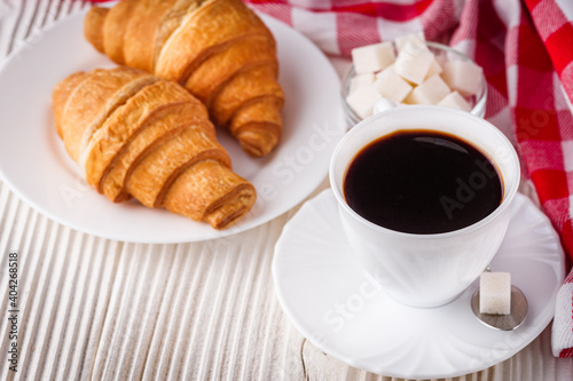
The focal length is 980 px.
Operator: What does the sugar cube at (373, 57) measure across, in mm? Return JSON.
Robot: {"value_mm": 16}
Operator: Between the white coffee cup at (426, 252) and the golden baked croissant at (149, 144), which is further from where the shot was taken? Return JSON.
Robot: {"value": "golden baked croissant"}
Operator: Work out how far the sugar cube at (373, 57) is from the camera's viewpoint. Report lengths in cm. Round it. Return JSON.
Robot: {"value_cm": 58}
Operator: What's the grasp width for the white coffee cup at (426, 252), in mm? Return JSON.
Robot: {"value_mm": 89}
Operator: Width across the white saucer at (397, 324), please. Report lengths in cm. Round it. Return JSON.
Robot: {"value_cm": 13}
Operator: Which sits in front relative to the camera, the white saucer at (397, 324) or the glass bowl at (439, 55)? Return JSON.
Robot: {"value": "white saucer"}
